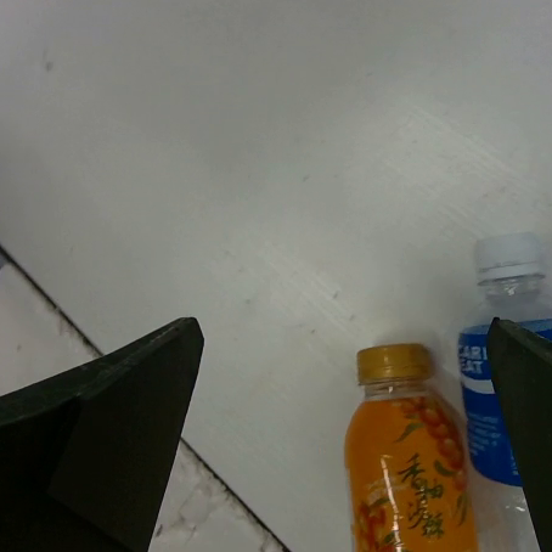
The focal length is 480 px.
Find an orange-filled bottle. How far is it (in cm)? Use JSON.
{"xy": [406, 463], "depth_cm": 22.8}
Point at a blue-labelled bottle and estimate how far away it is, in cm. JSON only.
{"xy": [511, 275], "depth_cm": 22.8}
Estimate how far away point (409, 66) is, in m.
0.283
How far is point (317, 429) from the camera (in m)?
0.299
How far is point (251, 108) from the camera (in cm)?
31.3
